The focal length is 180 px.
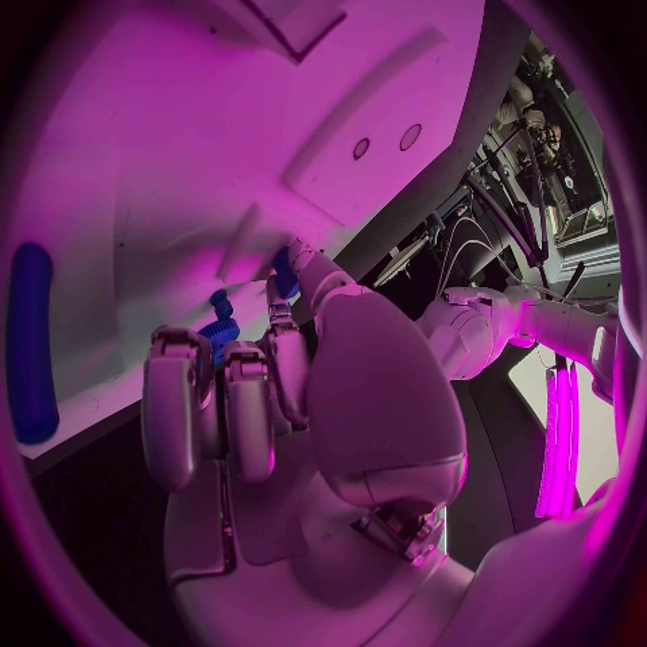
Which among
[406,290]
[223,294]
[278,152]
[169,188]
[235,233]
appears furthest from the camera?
[406,290]

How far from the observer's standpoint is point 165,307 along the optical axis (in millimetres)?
91

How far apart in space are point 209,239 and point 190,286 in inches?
1.28

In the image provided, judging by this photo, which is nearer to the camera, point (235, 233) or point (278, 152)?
point (278, 152)

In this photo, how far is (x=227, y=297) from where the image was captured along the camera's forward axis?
0.460ft

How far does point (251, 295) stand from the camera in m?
0.170

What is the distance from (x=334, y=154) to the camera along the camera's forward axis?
8.0 cm

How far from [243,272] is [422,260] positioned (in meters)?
2.525

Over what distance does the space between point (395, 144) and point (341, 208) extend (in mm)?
57

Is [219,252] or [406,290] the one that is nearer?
[219,252]

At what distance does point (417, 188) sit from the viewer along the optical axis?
22.2 centimetres

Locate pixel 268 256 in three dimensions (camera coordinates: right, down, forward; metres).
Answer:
(-0.036, -0.038, 0.124)

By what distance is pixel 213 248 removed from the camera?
0.089m

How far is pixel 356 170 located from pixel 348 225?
0.215 feet

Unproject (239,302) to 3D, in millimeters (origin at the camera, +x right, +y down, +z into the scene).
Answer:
(-75, -16, 163)

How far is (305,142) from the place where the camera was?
7.2 centimetres

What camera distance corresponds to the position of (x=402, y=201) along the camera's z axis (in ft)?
0.753
